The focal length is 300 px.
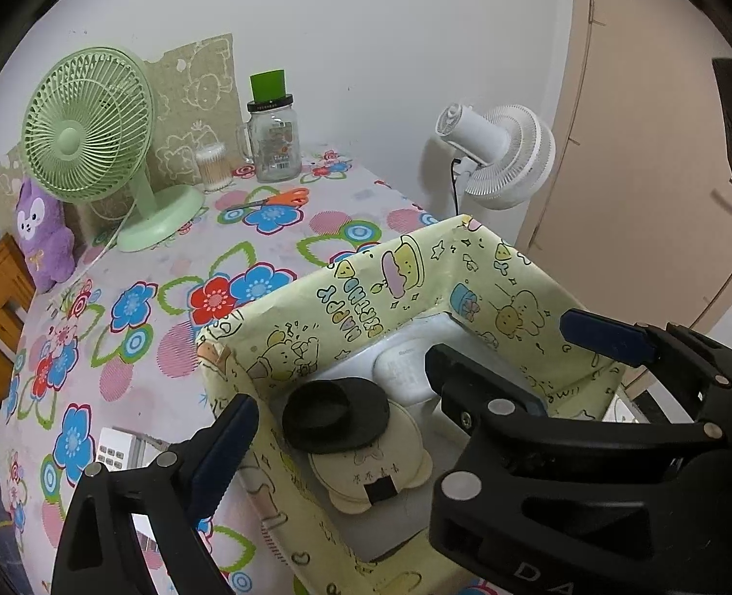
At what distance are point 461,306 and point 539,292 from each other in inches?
3.02

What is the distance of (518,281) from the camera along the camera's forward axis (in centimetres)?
17.8

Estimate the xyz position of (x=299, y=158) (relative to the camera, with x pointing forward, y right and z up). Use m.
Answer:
(0.450, -0.111, 0.231)

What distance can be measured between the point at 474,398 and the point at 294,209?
36.7 centimetres

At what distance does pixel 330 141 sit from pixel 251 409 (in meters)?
0.621

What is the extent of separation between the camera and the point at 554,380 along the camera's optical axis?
0.171 m

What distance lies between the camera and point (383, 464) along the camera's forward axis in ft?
0.538

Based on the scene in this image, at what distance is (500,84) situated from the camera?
2.132 ft

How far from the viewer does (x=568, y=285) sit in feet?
3.434

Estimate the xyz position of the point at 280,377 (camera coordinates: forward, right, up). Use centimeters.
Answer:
(18.4, -5.6, -5.2)

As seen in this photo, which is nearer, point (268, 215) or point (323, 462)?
point (323, 462)

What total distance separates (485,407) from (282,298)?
0.376ft

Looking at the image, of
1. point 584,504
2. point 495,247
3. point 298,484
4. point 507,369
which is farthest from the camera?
point 507,369

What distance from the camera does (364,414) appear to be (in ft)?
0.597

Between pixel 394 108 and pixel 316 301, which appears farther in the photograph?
pixel 394 108

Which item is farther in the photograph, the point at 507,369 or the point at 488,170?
the point at 488,170

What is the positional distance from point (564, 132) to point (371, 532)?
122.4cm

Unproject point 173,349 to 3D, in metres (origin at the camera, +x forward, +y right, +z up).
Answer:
(0.240, -0.185, -0.047)

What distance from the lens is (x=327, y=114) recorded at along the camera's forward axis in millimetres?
541

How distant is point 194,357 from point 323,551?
210mm

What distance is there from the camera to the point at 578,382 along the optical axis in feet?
0.498

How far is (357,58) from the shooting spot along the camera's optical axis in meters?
0.473

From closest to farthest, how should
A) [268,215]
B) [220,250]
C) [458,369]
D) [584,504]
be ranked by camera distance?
[584,504] < [458,369] < [220,250] < [268,215]
